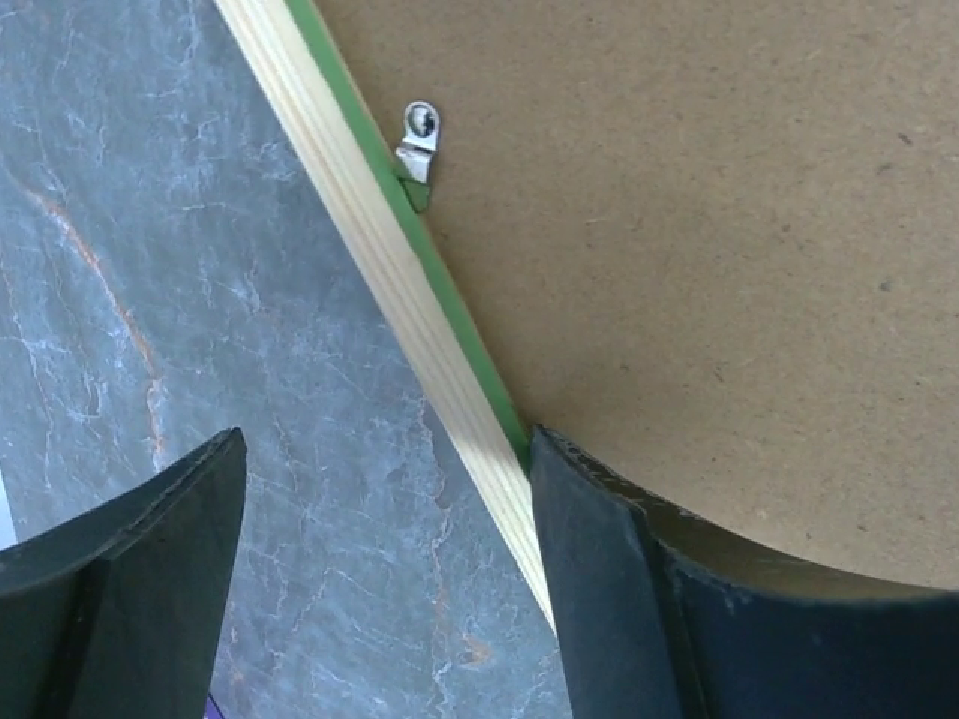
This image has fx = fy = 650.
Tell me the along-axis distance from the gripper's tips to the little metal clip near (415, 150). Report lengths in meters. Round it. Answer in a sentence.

The remaining forward travel before the fingers are even with the little metal clip near (415, 150) is 0.04 meters.

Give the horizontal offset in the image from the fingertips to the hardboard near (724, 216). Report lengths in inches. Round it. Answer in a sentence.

Relative to the jaws, the side-to-side position of the hardboard near (724, 216) is 2 inches to the right.

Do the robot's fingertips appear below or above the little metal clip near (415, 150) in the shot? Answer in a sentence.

In the shot, the robot's fingertips are below the little metal clip near (415, 150).

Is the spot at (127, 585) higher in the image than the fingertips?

No.

